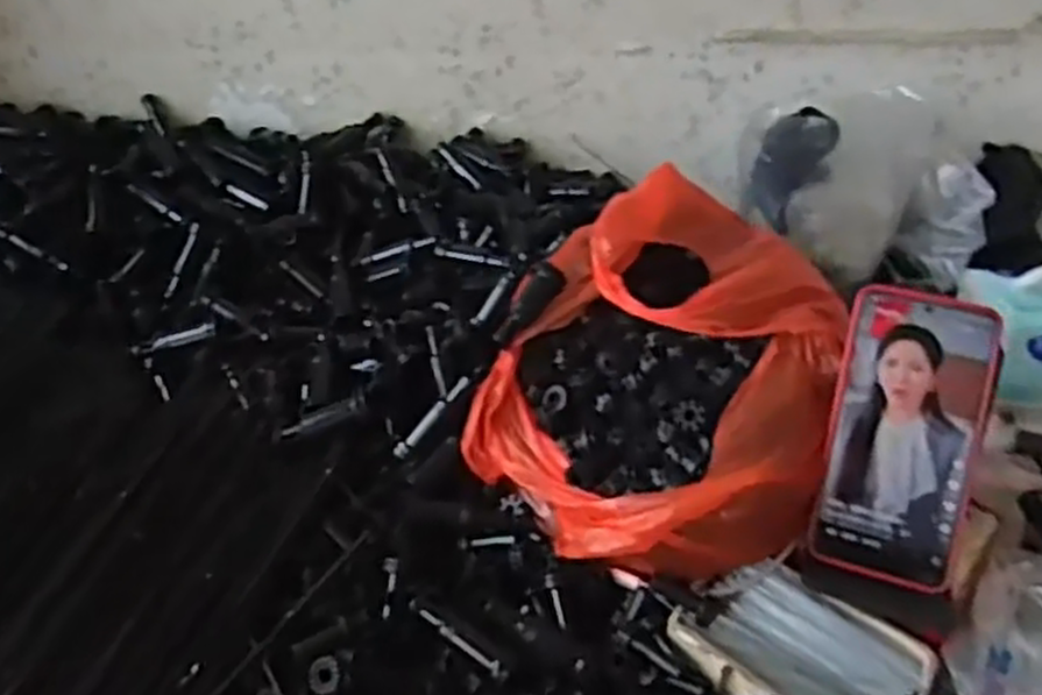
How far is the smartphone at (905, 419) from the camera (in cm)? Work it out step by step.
Opposite edges: (935, 293), (878, 580)
Physical size across the line of sight ≈ 16.9 cm
Size in pixels = √((935 − 878)² + (580 − 293)²) = 293 px
Focal length ≈ 900 px
Depth = focal length × physical size / size in pixels = 900 × 16.9 / 293 = 51.9 cm
